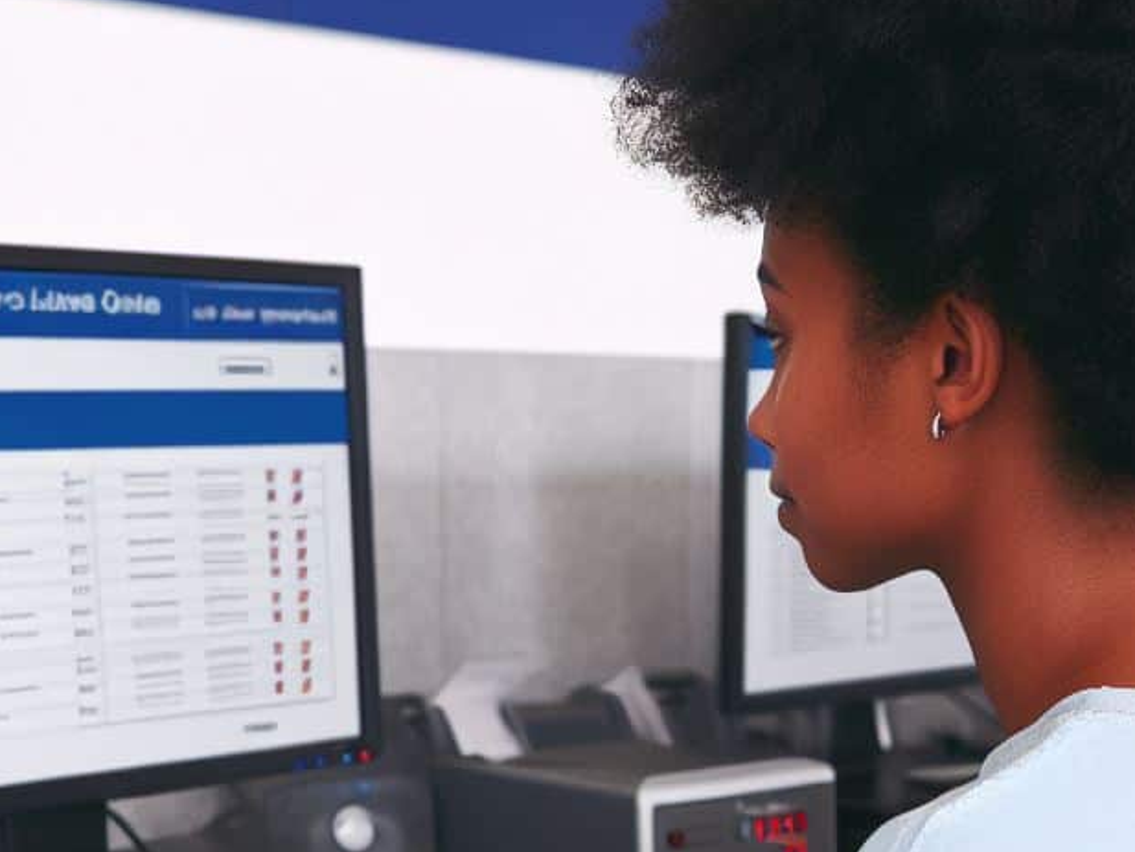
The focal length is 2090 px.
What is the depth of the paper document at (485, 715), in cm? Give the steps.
Endpoints: (491, 660), (491, 761)
Actual size ≈ 8.7 cm
Size in pixels = 761 − 660 = 101 px
Distance from the camera = focal length × actual size / size in pixels = 2090 × 8.7 / 101 = 180.0 cm
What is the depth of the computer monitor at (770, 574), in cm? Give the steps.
Endpoints: (752, 313), (797, 700)
Actual size ≈ 35.5 cm
Size in pixels = √((797 − 752)² + (700 − 313)²) = 390 px
Distance from the camera = focal length × actual size / size in pixels = 2090 × 35.5 / 390 = 190.2 cm
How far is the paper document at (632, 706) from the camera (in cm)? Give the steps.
Endpoints: (616, 672), (667, 746)
Actual size ≈ 8.4 cm
Size in pixels = √((667 − 616)² + (746 − 672)²) = 90 px
Distance from the camera = focal length × actual size / size in pixels = 2090 × 8.4 / 90 = 195.1 cm
